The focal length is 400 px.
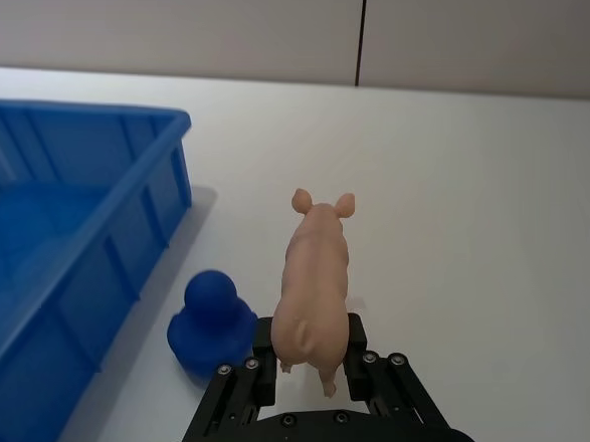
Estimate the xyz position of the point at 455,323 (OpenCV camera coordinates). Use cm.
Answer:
(9.2, 5.9, 22.4)

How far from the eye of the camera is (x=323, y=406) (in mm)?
190

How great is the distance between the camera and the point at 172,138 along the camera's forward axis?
25.0 centimetres

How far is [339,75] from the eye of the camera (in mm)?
496

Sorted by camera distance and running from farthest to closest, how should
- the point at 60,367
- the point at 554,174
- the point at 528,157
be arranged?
the point at 528,157 > the point at 554,174 > the point at 60,367

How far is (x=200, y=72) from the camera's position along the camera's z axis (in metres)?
0.521

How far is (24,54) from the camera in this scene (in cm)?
54.1

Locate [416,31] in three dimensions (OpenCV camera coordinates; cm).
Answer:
(13.8, -21.5, 44.9)

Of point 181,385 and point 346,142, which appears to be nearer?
point 181,385

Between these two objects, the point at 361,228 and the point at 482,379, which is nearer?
the point at 482,379

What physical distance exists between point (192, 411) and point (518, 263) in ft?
0.716

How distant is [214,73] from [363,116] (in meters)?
0.215

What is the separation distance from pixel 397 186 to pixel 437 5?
23.9 centimetres

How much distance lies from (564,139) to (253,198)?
0.309 m

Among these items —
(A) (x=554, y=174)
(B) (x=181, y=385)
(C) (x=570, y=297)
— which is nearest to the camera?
(B) (x=181, y=385)

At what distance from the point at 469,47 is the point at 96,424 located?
1.614ft

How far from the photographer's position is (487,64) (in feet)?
1.500

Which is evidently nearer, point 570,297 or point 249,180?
point 570,297

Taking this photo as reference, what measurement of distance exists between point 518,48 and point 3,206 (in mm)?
526

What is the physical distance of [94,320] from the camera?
0.196 m

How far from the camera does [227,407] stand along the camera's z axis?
124 millimetres

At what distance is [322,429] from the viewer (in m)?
0.106

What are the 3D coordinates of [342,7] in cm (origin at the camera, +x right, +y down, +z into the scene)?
(5.3, -24.0, 44.6)
